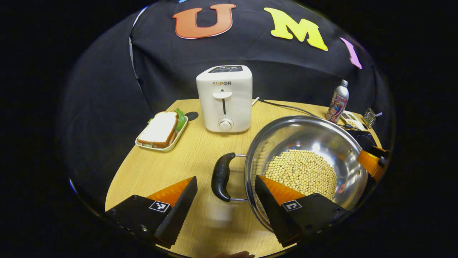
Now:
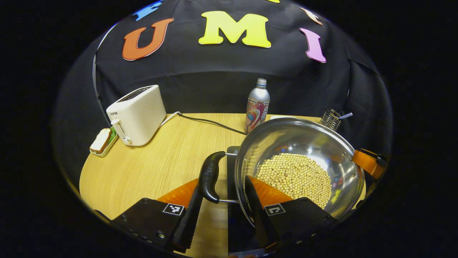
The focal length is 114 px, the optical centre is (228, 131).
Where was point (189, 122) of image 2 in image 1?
[277, 108]
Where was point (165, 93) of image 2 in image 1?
hidden
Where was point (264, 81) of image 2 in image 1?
[346, 83]
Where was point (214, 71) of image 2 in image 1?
[287, 63]
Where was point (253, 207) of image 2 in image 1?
on the gripper
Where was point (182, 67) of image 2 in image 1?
[257, 54]
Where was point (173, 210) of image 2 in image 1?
on the gripper
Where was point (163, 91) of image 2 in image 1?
hidden
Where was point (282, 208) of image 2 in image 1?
on the gripper
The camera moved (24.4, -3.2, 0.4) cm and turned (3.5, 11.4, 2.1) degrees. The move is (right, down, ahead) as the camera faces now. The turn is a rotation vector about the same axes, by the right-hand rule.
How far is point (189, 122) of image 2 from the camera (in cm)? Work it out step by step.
Match in image 1: (277, 108)
Lens distortion: too large to triangulate
Depth by eye ≈ 39.4 cm
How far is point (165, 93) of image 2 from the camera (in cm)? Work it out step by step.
Match in image 1: hidden, so can't triangulate
Depth by eye ≈ 48.3 cm
